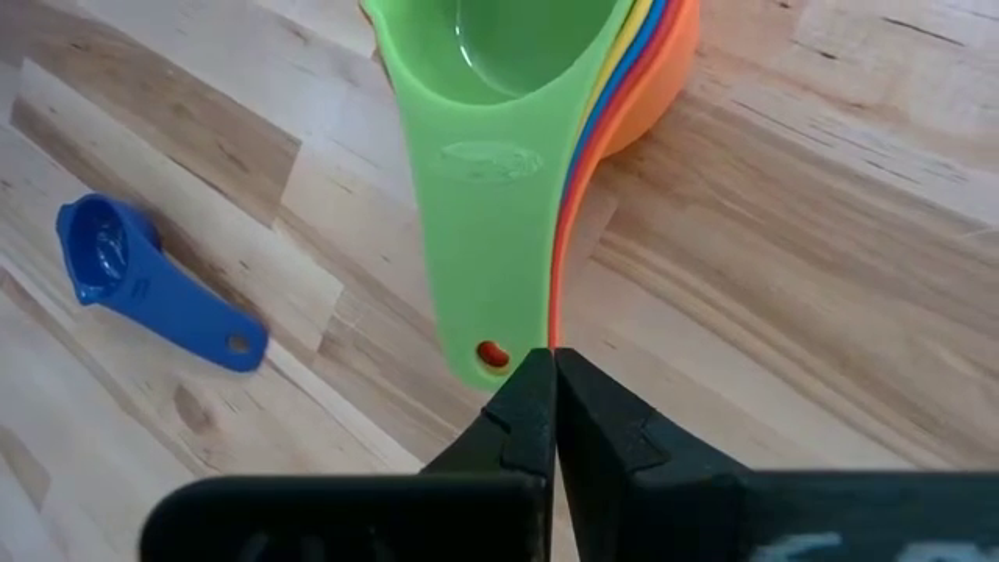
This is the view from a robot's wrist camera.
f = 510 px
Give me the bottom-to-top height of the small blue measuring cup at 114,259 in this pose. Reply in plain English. It stands 2.3 cm high.
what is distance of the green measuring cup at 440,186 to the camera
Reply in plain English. 12.1 cm, roughly.
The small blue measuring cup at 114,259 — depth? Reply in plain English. That's 26.5 cm.
